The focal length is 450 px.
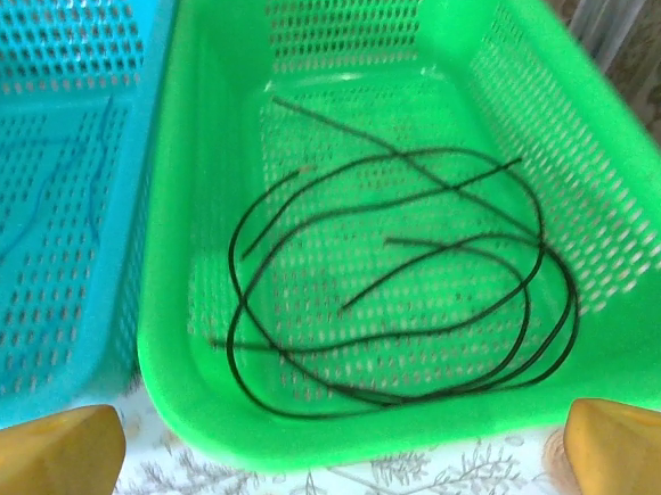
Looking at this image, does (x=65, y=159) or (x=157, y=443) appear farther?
(x=65, y=159)

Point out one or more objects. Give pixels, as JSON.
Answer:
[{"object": "black cable", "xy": [524, 313]}]

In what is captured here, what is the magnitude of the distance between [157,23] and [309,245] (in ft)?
0.59

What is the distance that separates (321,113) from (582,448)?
35.3 centimetres

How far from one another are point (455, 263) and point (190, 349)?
0.621 feet

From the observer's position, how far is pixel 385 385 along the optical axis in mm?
262

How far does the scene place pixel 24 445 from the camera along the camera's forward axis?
0.07 metres

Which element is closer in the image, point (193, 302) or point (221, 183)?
point (193, 302)

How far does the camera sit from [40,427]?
8.1cm

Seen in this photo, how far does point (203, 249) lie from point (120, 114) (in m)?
0.23

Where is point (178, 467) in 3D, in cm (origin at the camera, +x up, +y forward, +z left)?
(-12.2, 24.4, 8.4)

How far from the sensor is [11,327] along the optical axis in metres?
0.29

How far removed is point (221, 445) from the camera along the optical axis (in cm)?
15.9

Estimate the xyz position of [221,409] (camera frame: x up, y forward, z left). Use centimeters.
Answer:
(-6.3, 17.2, 4.2)

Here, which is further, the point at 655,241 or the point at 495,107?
the point at 495,107

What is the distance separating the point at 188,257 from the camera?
0.725 ft

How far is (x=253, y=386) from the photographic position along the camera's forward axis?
25.3 cm

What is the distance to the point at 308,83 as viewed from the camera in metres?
0.42
